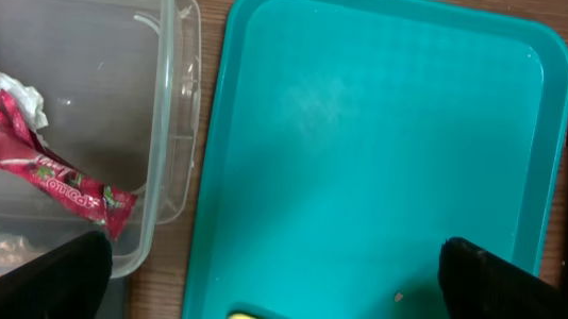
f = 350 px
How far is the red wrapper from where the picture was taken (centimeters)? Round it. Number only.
22
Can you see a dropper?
no
